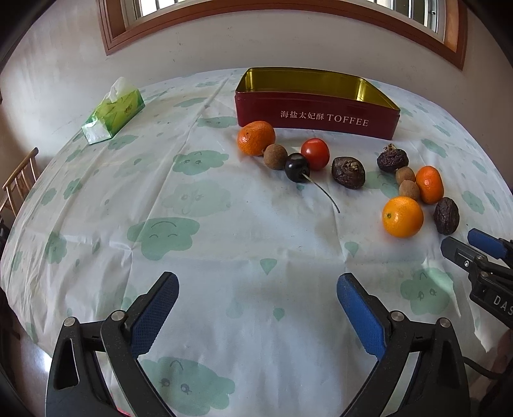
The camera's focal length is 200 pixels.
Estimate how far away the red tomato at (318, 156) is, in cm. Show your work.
Real size ≈ 3.1 cm
Edge pixels: (308, 139), (325, 167)
Apparent size = √((325 - 308)² + (167 - 139)²) = 33 px
Distance = focal length × real size / apparent size = 200 × 3.1 / 33 = 18.8 cm
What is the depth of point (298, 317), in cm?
11.3
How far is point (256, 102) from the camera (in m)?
0.214
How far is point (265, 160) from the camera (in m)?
0.185
